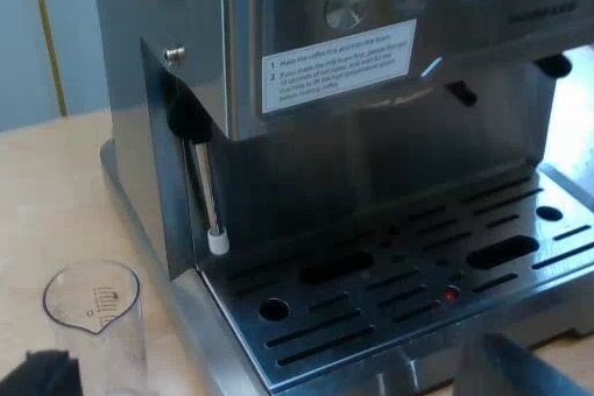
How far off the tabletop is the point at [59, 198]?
0.0 cm
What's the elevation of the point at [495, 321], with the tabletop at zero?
5.2 cm
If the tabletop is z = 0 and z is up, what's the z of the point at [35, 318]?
0.0 cm
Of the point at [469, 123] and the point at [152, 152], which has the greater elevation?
the point at [152, 152]
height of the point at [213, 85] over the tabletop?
24.4 cm
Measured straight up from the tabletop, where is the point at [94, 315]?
7.2 cm
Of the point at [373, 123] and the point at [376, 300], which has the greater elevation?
the point at [373, 123]
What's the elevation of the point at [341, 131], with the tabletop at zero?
13.1 cm
